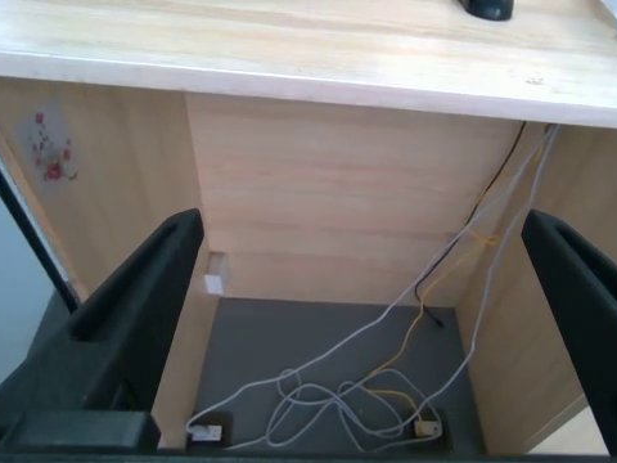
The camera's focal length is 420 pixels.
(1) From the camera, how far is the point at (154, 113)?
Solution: Approx. 665 millimeters
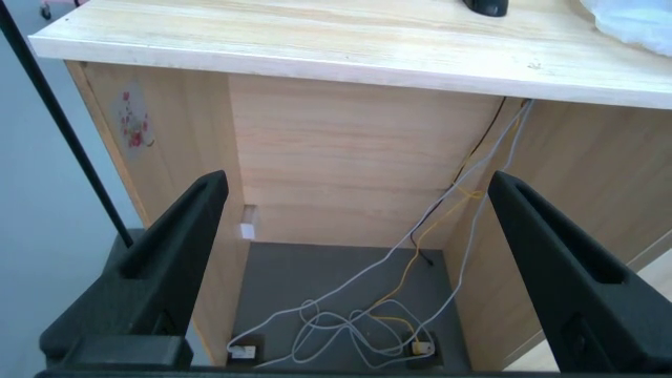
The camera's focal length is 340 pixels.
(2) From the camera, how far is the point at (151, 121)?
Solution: Approx. 443 millimeters
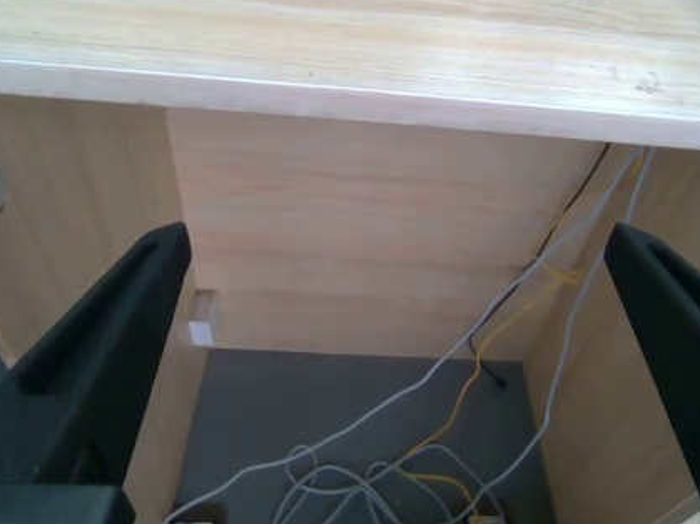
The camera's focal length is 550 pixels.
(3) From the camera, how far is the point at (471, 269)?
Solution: Approx. 1022 millimeters
